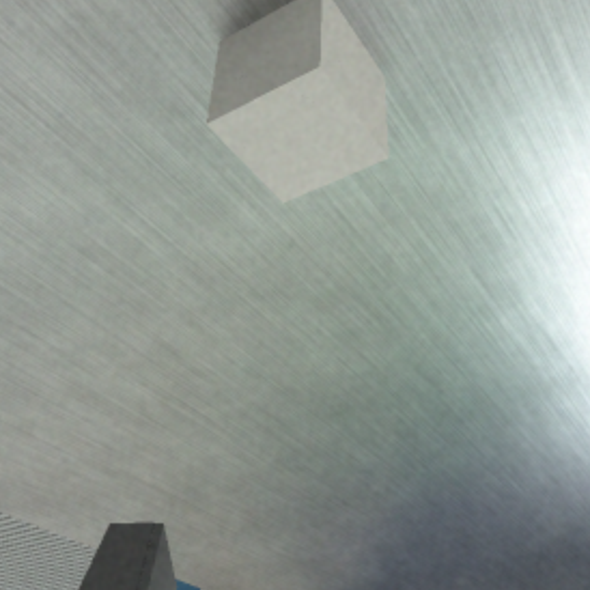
Is 0.057 meters more than the distance from the fingertips to the cube?
Answer: no
How far away does pixel (x=188, y=31) sit from the point where this was shot in m?
Answer: 0.180 meters
Pixel (x=576, y=199) — left of the gripper or not?
Answer: no
What forward advance puts the fingertips level with pixel (x=576, y=199) in m?
Answer: 0.138 meters
I need to center on pixel (x=188, y=31). Shift left or right?
Answer: left
